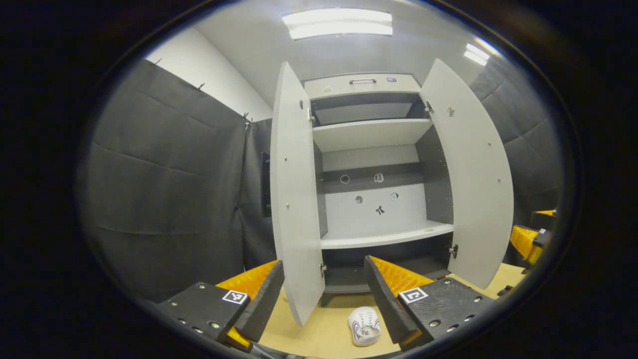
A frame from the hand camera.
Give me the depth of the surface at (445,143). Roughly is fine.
40 cm

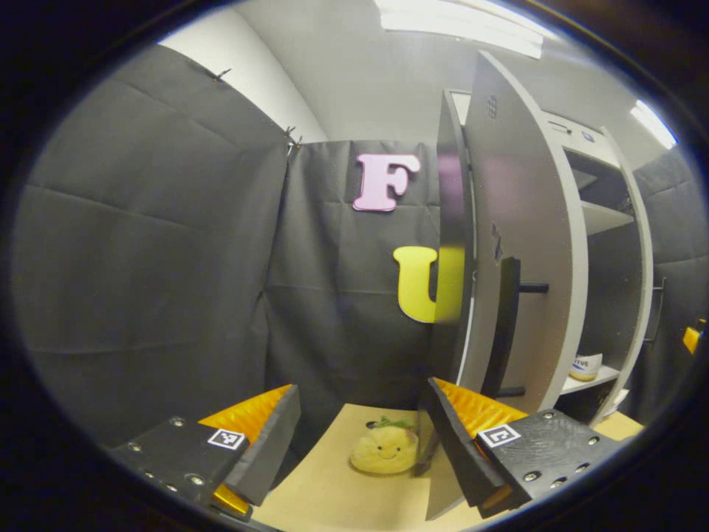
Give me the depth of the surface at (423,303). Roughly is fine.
90 cm

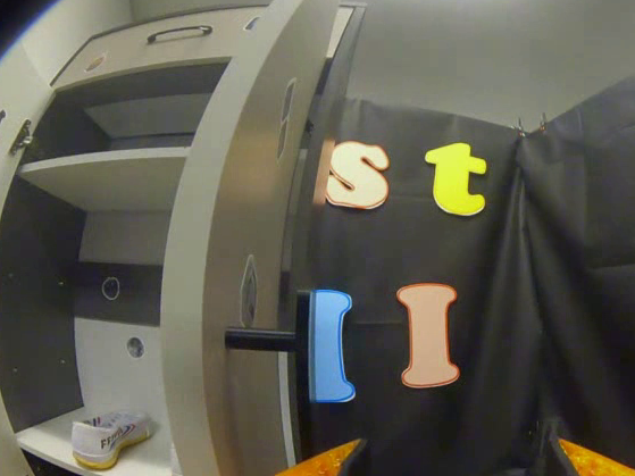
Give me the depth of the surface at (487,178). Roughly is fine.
105 cm

